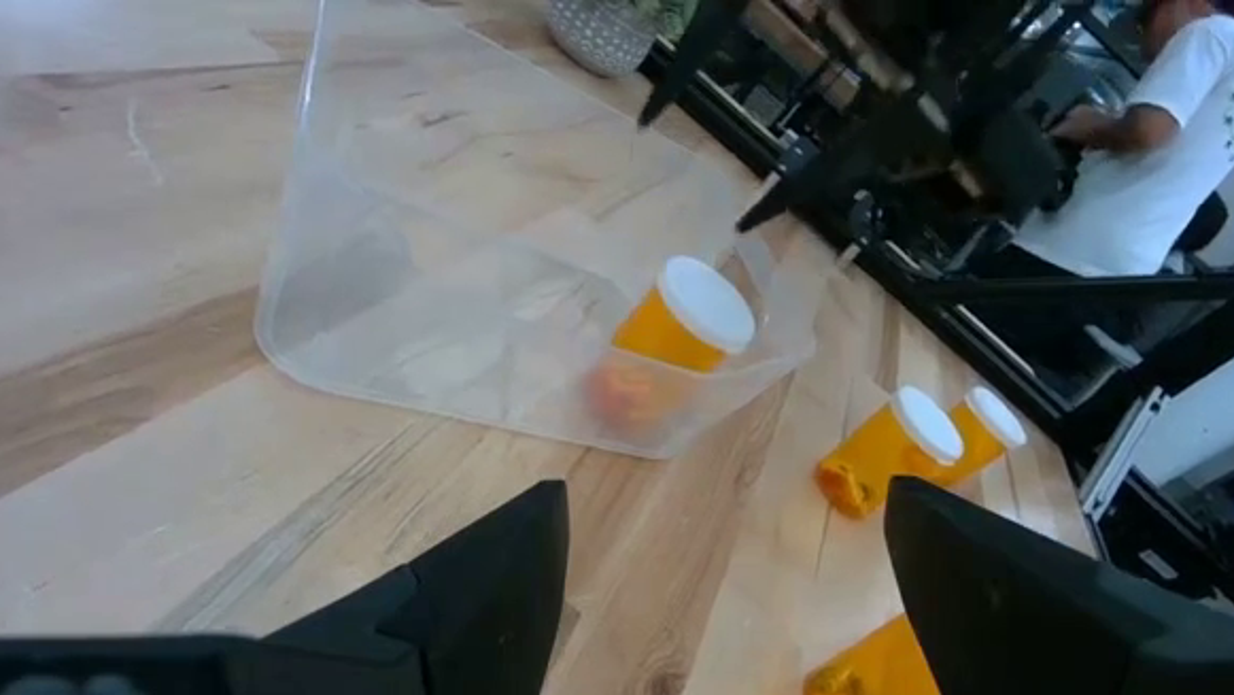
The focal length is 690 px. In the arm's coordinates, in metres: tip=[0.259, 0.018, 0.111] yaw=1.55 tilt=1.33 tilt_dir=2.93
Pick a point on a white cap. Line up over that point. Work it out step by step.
White cap: pixel (712, 304)
Going straight down, the gripper lands: below the image
Gap right in the image: about 0.040 m
Gap up in the image: about 0.162 m
Image right, in the arm's axes = (cos(yaw), sin(yaw)) = (cos(1.55), sin(1.55)) = (0.021, 1.000)
Image up, in the arm's axes = (-sin(yaw), cos(yaw)) = (-1.000, 0.021)
Move = gap right * image right + gap up * image up = 0.040 * (0.021, 1.000) + 0.162 * (-1.000, 0.021) = (-0.161, 0.043) m
Goal = tip + move = (0.259, 0.018) + (-0.161, 0.043) = (0.098, 0.061) m
Length of the move = sqrt((-0.161)^2 + 0.043^2) = 0.167 m
Already lined up (within 0.02 m)? 0.167 >= 0.02, so no
